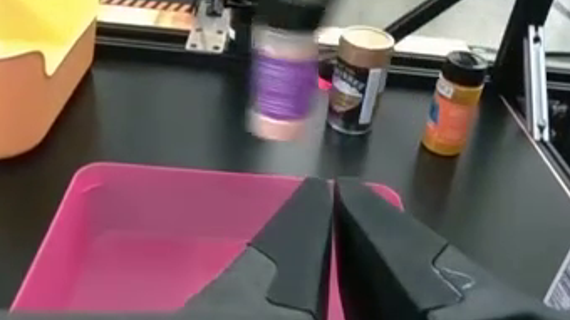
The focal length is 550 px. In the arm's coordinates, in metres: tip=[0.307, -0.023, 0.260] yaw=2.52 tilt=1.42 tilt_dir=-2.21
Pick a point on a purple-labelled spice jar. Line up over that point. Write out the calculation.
Purple-labelled spice jar: at (282, 84)
Spot straight below the gripper: below the image
Gap right in the image: about 0.001 m
Gap up in the image: about 0.271 m
Image right, in the arm's axes = (cos(yaw), sin(yaw)) = (cos(2.52), sin(2.52)) = (-0.813, 0.582)
Image up, in the arm's axes = (-sin(yaw), cos(yaw)) = (-0.582, -0.813)
Move = gap right * image right + gap up * image up = 0.001 * (-0.813, 0.582) + 0.271 * (-0.582, -0.813) = (-0.159, -0.220) m
New position = tip + move = (0.307, -0.023) + (-0.159, -0.220) = (0.148, -0.243) m
Length of the move = sqrt((-0.159)^2 + (-0.220)^2) = 0.271 m
Lined up before moving (within 0.02 m)? 0.271 >= 0.02, so no
